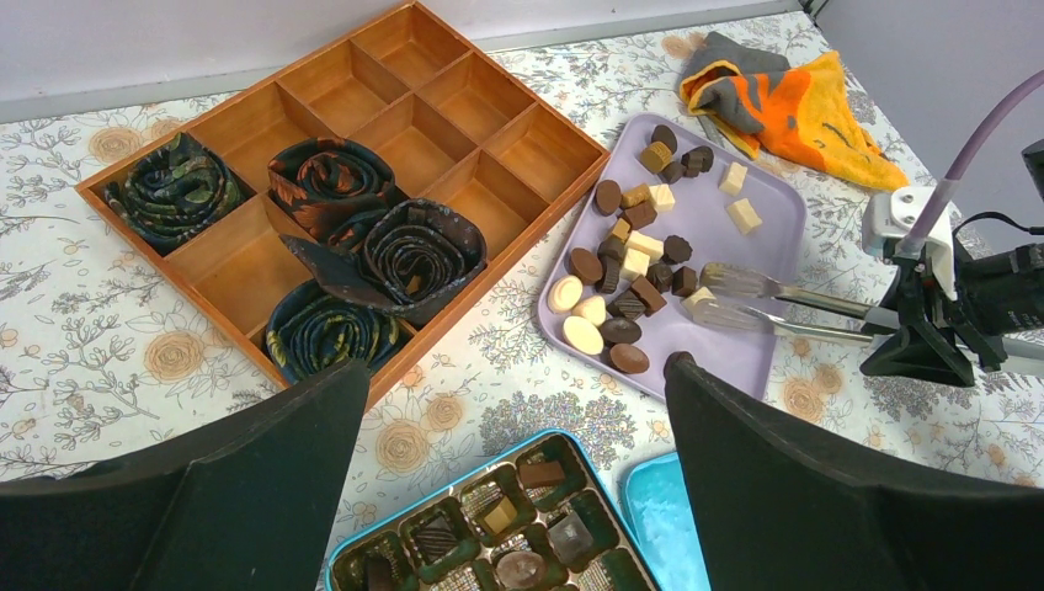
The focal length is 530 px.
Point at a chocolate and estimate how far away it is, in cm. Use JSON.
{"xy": [621, 331], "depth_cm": 45.5}
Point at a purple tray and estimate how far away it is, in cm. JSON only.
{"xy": [734, 353], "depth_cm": 49.3}
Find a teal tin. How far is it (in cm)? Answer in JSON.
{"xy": [501, 517], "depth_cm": 36.6}
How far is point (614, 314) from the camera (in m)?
0.475
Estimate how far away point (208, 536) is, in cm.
7.5
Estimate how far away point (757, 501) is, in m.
0.092
